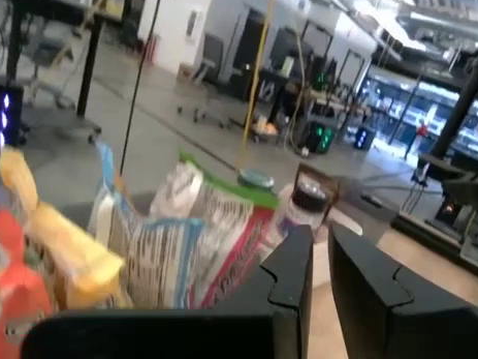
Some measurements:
Please state the horizontal and vertical adjustment that aligns the gripper's axis with the packet at column 156, row 241. -> Shift 9.1 cm to the left and 5.4 cm down.
Along the gripper's pointing direction, would the packet at column 156, row 241 lie beyond a 21 cm advance? -> No.
